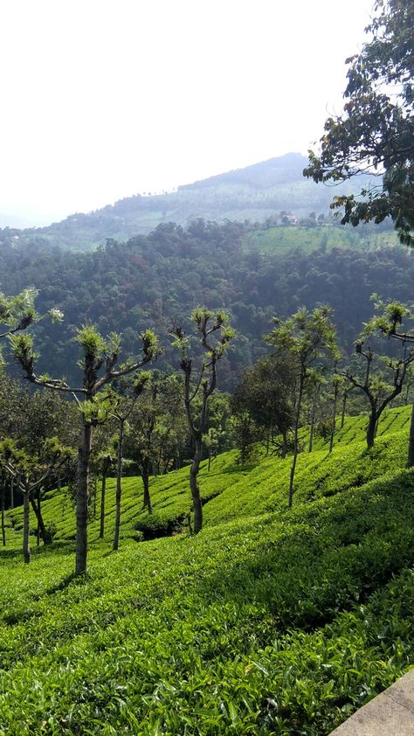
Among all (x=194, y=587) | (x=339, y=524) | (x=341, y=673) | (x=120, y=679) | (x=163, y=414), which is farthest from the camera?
(x=163, y=414)

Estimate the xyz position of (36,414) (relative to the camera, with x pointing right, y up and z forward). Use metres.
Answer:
(-11.19, -3.06, 27.17)

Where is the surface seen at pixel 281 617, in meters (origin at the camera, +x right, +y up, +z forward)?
(0.98, -3.29, 5.46)

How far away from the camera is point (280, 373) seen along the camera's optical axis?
38.7 m

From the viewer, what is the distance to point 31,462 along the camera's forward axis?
22578 millimetres

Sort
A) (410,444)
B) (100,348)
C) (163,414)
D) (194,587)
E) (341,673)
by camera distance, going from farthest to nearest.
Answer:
(163,414) > (410,444) > (100,348) > (194,587) > (341,673)

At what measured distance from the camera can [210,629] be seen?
5547 mm

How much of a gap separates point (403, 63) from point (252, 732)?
14746 millimetres

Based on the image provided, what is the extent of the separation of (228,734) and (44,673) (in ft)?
9.99

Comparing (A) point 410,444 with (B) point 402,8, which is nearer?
(B) point 402,8

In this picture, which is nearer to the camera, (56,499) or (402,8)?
(402,8)

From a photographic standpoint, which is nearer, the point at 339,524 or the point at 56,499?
the point at 339,524

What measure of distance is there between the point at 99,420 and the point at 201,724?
786 cm

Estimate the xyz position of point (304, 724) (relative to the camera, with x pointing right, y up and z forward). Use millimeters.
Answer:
(821, -3002, 3496)

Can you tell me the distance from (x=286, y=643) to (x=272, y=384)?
113ft

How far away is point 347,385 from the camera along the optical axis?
3912 cm

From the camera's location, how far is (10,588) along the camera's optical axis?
12.8 m

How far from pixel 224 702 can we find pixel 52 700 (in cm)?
199

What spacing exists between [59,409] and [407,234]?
24.7 metres

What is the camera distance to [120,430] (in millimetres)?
18797

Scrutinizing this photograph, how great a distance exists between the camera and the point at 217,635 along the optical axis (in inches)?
210

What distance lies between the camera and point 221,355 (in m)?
17.5

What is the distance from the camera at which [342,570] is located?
243 inches
